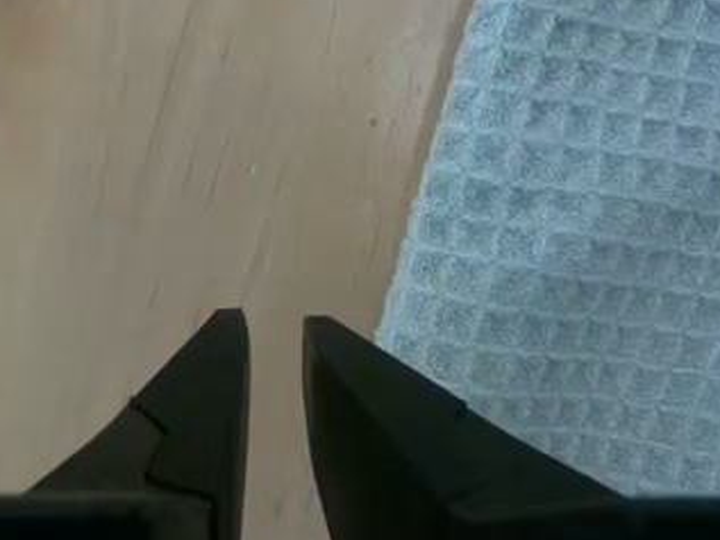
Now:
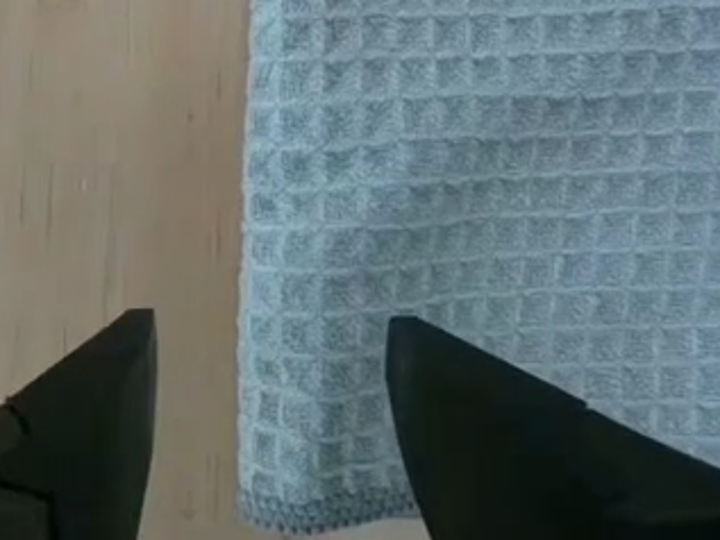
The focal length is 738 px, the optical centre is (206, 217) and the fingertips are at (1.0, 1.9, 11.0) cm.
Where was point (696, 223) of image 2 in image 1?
out of view
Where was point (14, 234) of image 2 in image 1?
[174, 200]
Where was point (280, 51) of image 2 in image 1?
[489, 78]
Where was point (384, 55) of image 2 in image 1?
[592, 104]
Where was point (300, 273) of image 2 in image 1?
[461, 301]
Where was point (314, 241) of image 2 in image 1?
[482, 273]
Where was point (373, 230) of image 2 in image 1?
[545, 275]
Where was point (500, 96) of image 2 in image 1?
[700, 168]
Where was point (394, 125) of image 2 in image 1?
[588, 176]
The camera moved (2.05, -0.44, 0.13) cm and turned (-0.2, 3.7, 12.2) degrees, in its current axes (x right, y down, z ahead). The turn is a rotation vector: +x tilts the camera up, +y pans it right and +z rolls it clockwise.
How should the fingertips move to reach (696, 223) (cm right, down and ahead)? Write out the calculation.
Match in image 1: out of view, so can't triangulate
Estimated depth ≈ 13.2 cm
Right of the camera = (x - centre x) × depth / focal length = (696 - 206) × 13.2 / 738 = 8.8 cm
Down from the camera = (y - centre y) × depth / focal length = (223 - 217) × 13.2 / 738 = 0.1 cm
Offset = (right, down, depth) - fingertips = (8.8, 0.1, 13.2) - (1.0, 1.9, 11.0) = (7.8, -1.8, 2.2) cm
Between the fingers? no
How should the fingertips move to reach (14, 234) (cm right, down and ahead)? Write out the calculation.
Match in image 1: (174, 200)
Lens distortion: small
Corrected for the turn = (174, 200) rotated by (0.2, -3.7, -12.2) degrees = (123, 210)
Shift in x = 123 - 14 = 109 px
Pixels from centre = 123 - 206 = -83 px
Depth = (focal length × move right - pixels from centre × move ahead) / shift = (738 × 2.05 - (-83) × 0.13) / 109 = (1512.9 - (-10.79)) / 109 = 1523.69 / 109 = 14.0 cm
Right of the camera = (x - centre x) × depth / focal length = (14 - 206) × 14.0 / 738 = -3.6 cm
Down from the camera = (y - centre y) × depth / focal length = (234 - 217) × 14.0 / 738 = 0.3 cm
Offset = (right, down, depth) - fingertips = (-3.6, 0.3, 14.0) - (1.0, 1.9, 11.0) = (-4.6, -1.6, 3.0) cm
Between the fingers? no
